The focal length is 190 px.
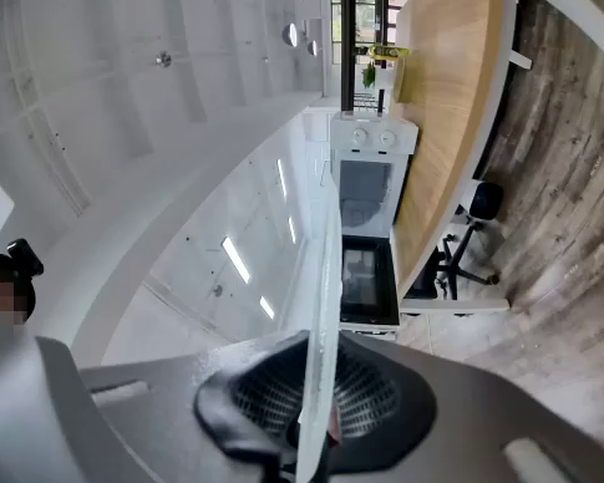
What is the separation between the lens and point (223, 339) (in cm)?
381.5

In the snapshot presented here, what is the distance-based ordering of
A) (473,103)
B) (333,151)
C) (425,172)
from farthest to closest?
(333,151)
(425,172)
(473,103)

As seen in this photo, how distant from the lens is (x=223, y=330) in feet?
12.584

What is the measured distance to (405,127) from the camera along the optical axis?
0.411m

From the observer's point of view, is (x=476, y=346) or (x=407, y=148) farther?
(x=476, y=346)

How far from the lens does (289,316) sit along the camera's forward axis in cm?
570.7

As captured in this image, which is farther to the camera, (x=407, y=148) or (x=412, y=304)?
(x=412, y=304)

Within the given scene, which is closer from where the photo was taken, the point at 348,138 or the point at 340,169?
the point at 348,138

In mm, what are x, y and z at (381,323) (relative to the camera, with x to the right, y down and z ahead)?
(227, 238, 489)

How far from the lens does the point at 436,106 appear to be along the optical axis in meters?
0.319

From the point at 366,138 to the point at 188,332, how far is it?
3.769m

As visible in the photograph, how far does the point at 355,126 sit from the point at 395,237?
0.438 metres

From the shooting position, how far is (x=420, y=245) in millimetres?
445

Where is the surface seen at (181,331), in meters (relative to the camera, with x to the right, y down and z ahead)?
(-2.048, 1.507, 2.744)

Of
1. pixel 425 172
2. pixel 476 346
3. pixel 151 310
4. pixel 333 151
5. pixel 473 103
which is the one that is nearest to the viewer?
pixel 473 103

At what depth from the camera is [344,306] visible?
0.554m

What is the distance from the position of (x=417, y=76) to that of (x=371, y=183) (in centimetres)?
37.8

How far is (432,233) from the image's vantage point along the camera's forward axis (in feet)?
1.317

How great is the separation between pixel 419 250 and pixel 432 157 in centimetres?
24.9

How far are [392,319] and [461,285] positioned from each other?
1.218 m

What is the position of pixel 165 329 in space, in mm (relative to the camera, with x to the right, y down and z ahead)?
(-2113, 1334, 2428)

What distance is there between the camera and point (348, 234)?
0.746 metres

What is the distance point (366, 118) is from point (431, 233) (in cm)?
36.0
